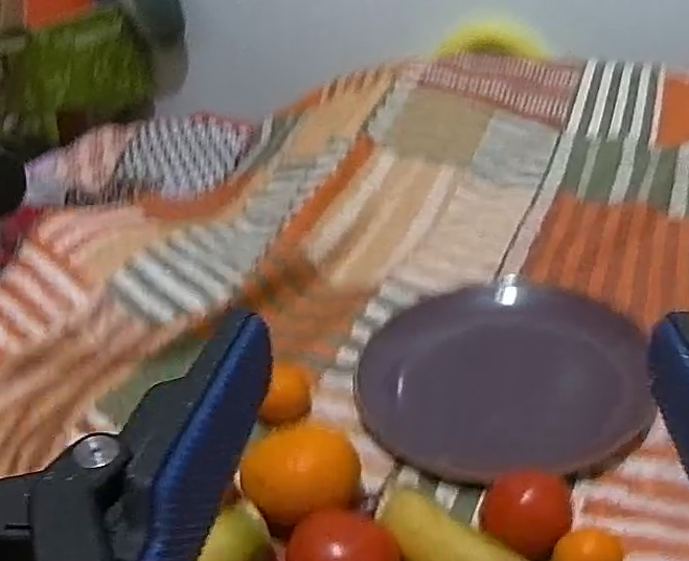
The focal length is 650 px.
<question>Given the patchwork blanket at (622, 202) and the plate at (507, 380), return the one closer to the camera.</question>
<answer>The plate</answer>
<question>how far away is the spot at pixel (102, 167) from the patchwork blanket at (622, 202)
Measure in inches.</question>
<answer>35.1 inches</answer>
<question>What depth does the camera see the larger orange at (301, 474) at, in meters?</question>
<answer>0.309 meters</answer>
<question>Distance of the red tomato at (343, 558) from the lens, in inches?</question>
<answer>10.5 inches</answer>
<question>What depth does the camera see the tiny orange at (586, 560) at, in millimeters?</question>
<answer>260 millimeters</answer>
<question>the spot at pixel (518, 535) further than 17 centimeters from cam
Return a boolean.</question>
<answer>True</answer>
